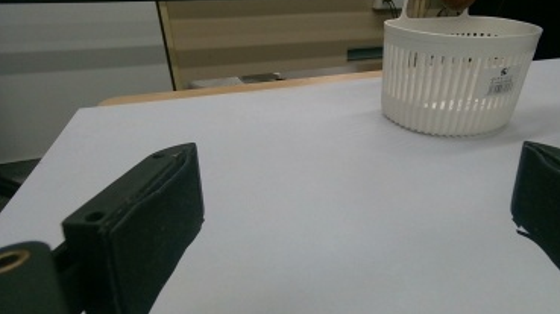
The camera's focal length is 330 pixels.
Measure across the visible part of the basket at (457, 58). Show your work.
Real size ~ 14.3 cm
Opposite edges: (385, 32), (522, 81)
Apparent size = sqrt((522 - 385)**2 + (81 - 32)**2) = 145 px
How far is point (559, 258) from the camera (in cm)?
7.4
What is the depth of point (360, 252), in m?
0.201
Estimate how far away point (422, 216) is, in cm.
23.0
